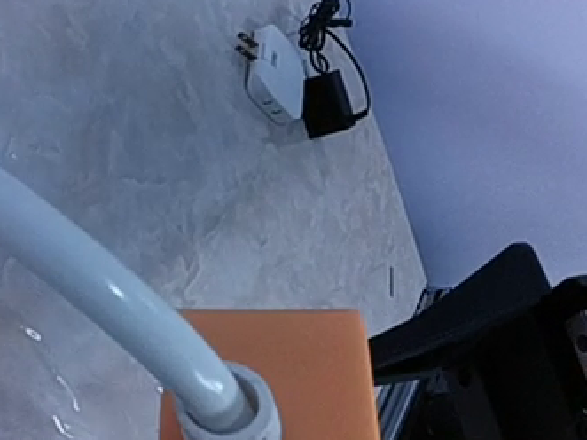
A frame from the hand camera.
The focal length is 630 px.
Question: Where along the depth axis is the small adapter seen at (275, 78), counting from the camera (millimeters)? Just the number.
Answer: 454

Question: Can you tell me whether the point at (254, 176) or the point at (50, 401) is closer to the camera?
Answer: point at (50, 401)

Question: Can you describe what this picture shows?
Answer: A white plug adapter and a black power adapter with a bundled cord lie on a mottled grey surface, with a thick pale tube, an orange block and dark gripper-like parts in the foreground.

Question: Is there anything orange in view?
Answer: Yes, there is an orange block-like object near the bottom.

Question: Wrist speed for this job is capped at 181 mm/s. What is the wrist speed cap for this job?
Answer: 181 mm/s

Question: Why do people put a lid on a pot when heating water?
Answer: A lid keeps the heat in, so the water boils sooner.

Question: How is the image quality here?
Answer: The picture is somewhat soft and grainy, with a cool bluish cast.

